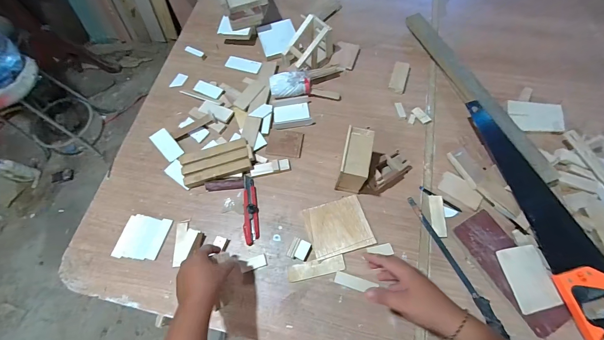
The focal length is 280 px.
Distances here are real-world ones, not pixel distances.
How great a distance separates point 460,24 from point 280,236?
89.3cm

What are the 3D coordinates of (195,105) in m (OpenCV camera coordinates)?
(-0.297, -0.180, 0.788)

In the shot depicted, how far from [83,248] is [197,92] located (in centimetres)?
47.6

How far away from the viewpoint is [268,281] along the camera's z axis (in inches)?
23.64

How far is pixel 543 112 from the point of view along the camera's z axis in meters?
0.694

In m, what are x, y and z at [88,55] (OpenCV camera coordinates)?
(-1.361, -0.730, 1.807)

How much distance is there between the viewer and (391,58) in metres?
0.835

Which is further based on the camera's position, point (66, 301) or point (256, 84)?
point (66, 301)

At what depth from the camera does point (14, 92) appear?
120.2 cm

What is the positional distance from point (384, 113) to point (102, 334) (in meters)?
1.489

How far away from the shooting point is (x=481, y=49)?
86.2 cm

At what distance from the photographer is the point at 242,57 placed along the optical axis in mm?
852

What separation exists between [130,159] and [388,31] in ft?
2.736

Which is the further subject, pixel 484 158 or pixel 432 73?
pixel 432 73

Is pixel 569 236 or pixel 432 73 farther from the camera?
pixel 432 73

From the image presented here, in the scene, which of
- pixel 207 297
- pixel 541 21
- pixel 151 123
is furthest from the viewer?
pixel 541 21

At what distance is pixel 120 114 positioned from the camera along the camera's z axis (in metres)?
1.720

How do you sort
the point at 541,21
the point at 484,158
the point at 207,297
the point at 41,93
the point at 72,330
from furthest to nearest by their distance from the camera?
the point at 41,93
the point at 72,330
the point at 541,21
the point at 484,158
the point at 207,297

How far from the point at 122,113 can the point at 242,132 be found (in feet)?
4.502

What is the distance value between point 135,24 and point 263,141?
5.640 feet

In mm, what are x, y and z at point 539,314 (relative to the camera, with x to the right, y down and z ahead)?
(453, 275, 539)

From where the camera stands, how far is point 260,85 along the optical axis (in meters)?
0.792

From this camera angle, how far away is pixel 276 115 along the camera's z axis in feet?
2.471
